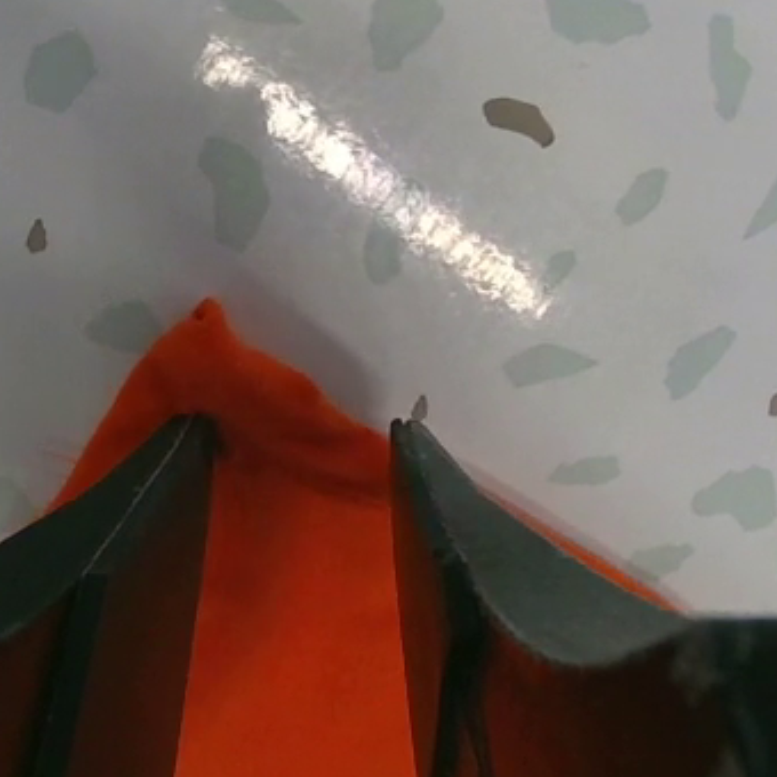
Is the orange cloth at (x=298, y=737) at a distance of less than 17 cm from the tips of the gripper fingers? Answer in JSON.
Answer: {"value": true}
